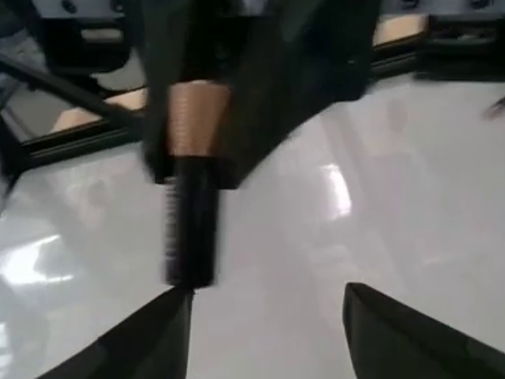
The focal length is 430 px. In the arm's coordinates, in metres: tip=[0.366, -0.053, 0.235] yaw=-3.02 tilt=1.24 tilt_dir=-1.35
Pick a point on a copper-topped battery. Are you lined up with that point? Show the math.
Copper-topped battery: at (197, 100)
Going straight down, the gripper lands: below the image
Offset right in the image ≈ -0.004 m
Offset up in the image ≈ 0.023 m
Image right, in the arm's axes = (cos(yaw), sin(yaw)) = (cos(-3.02), sin(-3.02)) = (-0.993, -0.121)
Image up, in the arm's axes = (-sin(yaw), cos(yaw)) = (0.121, -0.993)
Move = offset right × image right + offset up × image up = -0.004 × (-0.993, -0.121) + 0.023 × (0.121, -0.993) = (0.007, -0.022) m
Goal = tip + move = (0.366, -0.053) + (0.007, -0.022) = (0.373, -0.075) m
Length of the move = √(0.007² + (-0.022)²) = 0.023 m
Lined up (within 0.02 m)? 0.023 ≥ 0.02, so no
